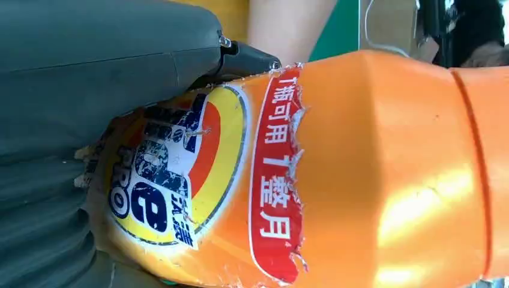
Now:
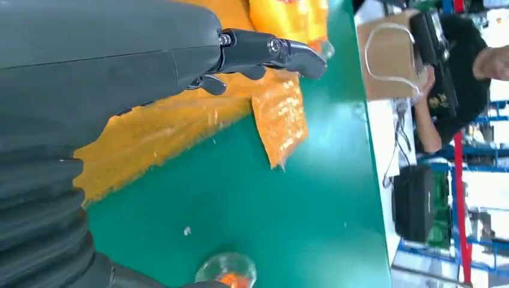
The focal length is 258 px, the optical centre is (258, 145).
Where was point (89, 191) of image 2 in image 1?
hidden
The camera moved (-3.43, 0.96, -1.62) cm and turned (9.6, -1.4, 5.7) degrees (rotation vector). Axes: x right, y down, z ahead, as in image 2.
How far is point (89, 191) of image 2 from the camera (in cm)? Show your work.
Match in image 1: hidden, so can't triangulate
Depth ≈ 22.0 cm
